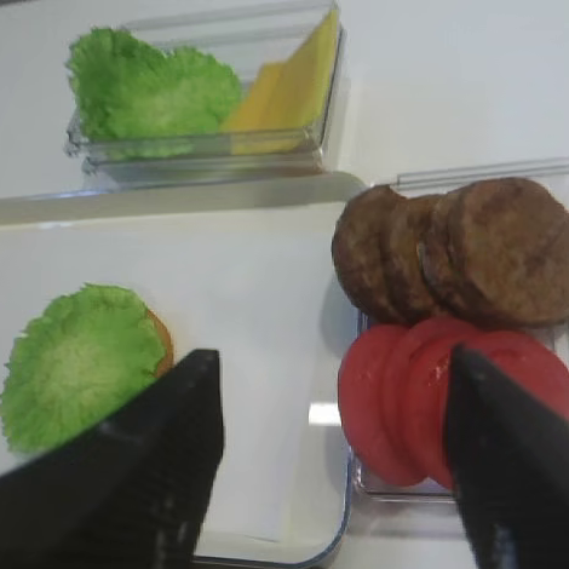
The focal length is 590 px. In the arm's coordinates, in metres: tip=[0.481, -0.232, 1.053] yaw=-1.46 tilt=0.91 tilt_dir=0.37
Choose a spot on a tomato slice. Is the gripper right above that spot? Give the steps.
Tomato slice: at (360, 380)
Going straight down, the gripper lands at: (464, 513)
Gap right in the picture ≈ -0.041 m
Gap up in the picture ≈ 0.059 m
Picture right, in the arm's axes = (cos(yaw), sin(yaw)) = (cos(-1.46), sin(-1.46)) = (0.111, -0.994)
Picture up, in the arm's axes = (-sin(yaw), cos(yaw)) = (0.994, 0.111)
Move = gap right × picture right + gap up × picture up = -0.041 × (0.111, -0.994) + 0.059 × (0.994, 0.111) = (0.054, 0.047) m
Target = tip + move = (0.481, -0.232) + (0.054, 0.047) = (0.535, -0.185) m
Distance to move = √(0.054² + 0.047²) = 0.072 m
Lined up (within 0.02 m)? 0.072 ≥ 0.02, so no
